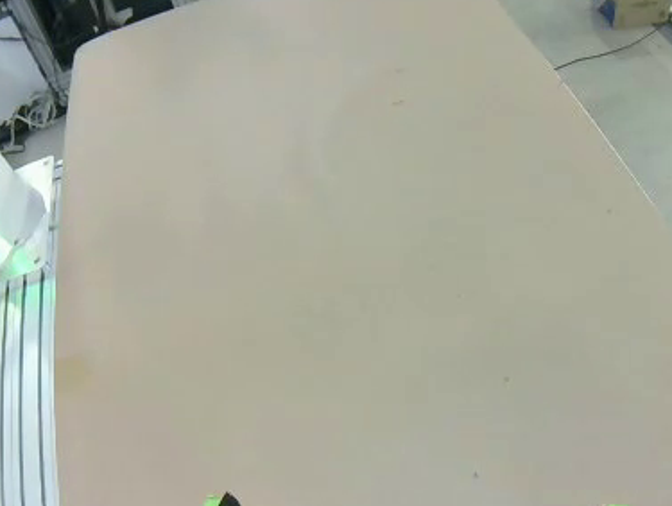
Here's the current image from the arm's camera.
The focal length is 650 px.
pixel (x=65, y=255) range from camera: 667 millimetres.
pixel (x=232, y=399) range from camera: 527 millimetres.
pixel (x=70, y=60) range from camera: 2423 millimetres.
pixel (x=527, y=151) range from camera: 639 millimetres.
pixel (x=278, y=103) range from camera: 751 millimetres.
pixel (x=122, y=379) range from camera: 558 millimetres.
